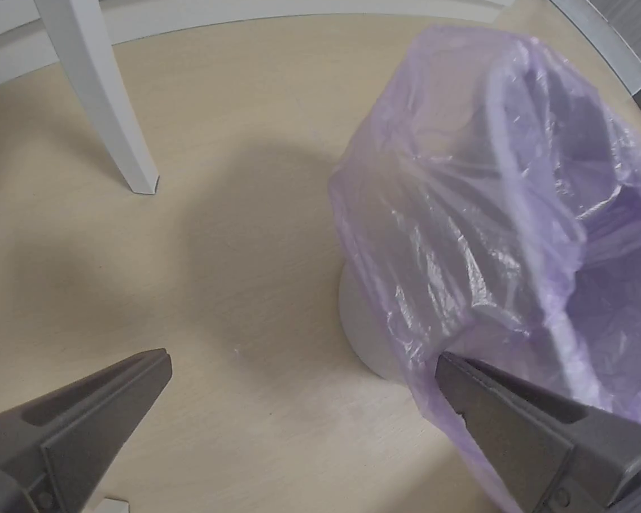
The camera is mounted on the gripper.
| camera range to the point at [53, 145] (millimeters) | 255 |
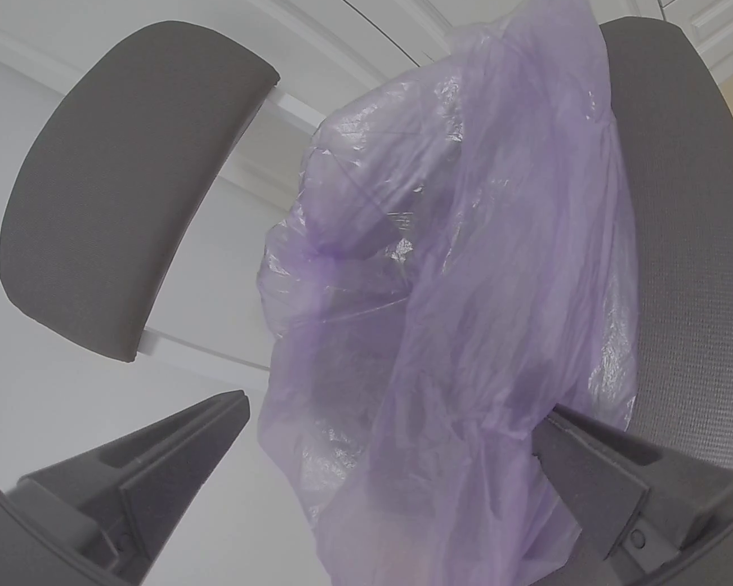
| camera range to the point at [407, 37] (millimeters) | 309 |
